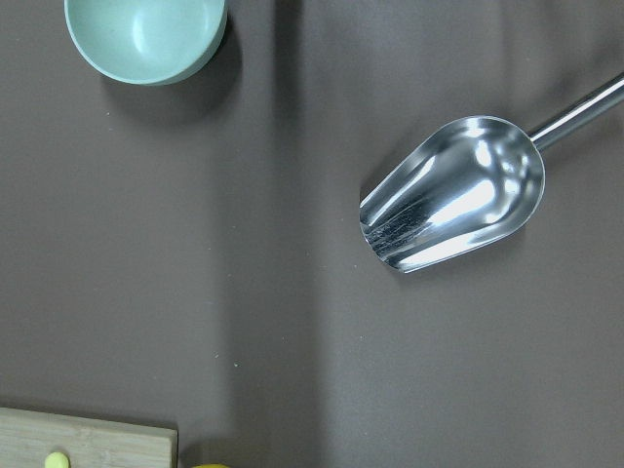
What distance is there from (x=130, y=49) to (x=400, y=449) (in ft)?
1.407

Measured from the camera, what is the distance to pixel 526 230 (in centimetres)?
38.0

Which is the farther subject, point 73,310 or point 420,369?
point 73,310

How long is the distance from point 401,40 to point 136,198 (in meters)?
0.277

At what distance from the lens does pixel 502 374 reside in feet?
1.267

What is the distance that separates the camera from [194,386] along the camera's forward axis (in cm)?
42.1

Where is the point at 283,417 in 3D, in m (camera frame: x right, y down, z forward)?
(-0.027, 0.169, 0.411)

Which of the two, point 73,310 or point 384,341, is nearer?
point 384,341

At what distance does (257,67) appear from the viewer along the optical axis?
1.323ft

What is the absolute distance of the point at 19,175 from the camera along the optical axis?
43.5 cm

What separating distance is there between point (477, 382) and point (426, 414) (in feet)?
0.172

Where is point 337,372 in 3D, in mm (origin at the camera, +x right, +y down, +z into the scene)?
(22, 126, 404)

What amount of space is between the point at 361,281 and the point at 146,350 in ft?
0.697

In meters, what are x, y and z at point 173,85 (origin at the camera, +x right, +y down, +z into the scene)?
(-0.128, -0.135, 0.413)

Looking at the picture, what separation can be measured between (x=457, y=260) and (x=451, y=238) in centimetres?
2.9

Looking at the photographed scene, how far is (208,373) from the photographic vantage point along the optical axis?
419mm

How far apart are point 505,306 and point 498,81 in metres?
0.190

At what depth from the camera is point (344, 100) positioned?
1.295 feet

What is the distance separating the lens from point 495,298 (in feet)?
1.263

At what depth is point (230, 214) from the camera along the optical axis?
41.1cm
